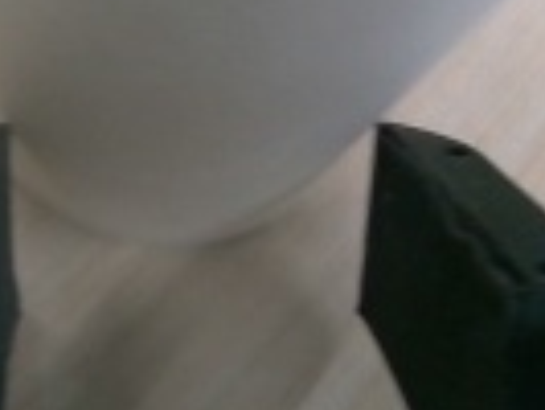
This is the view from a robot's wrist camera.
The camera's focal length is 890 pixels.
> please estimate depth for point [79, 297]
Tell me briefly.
I'd estimate 11.5 centimetres.
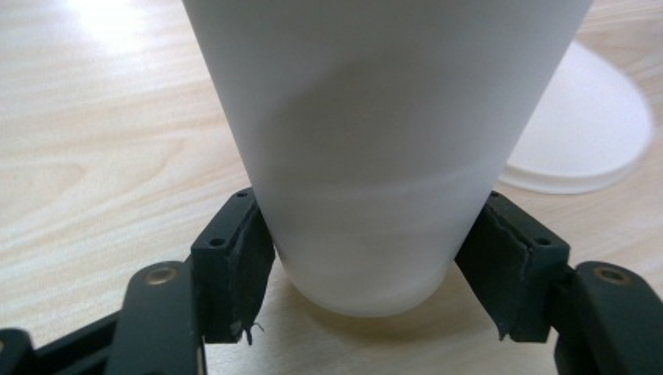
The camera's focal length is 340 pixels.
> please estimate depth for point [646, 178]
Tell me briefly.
I'd estimate 14.8 centimetres.
